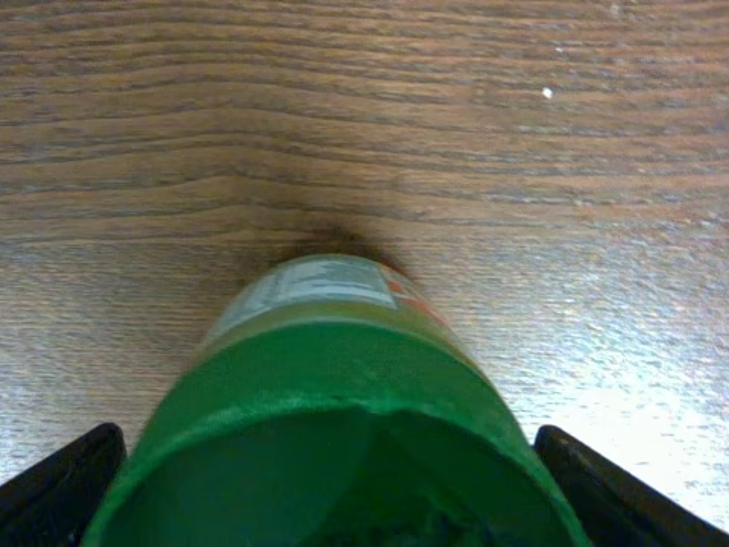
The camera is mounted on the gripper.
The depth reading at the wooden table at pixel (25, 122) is 122mm.
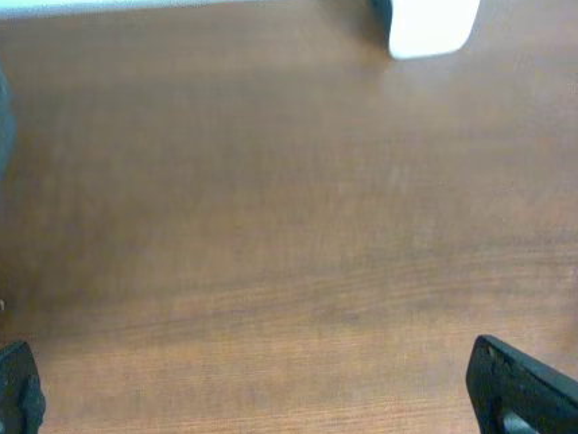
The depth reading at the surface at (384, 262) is 337mm.
